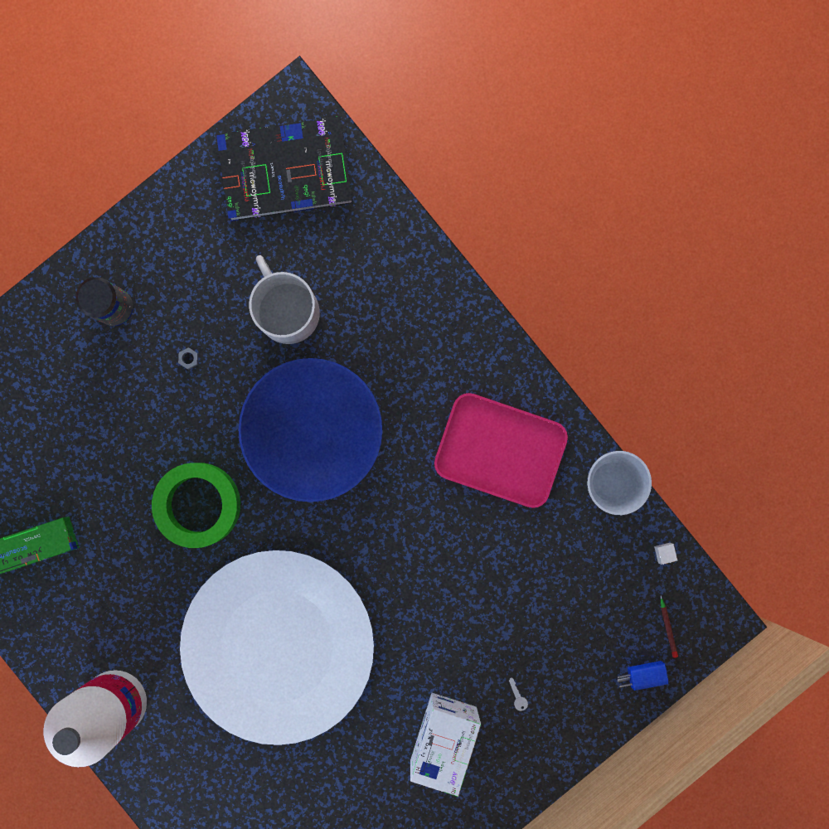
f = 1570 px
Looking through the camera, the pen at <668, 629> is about 216 centimeters away.
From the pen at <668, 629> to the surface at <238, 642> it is 59 centimeters.
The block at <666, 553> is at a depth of 214 centimeters.
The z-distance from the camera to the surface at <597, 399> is 280 centimeters.
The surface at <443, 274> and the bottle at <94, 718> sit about 76 centimeters from each other.
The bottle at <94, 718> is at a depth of 190 centimeters.
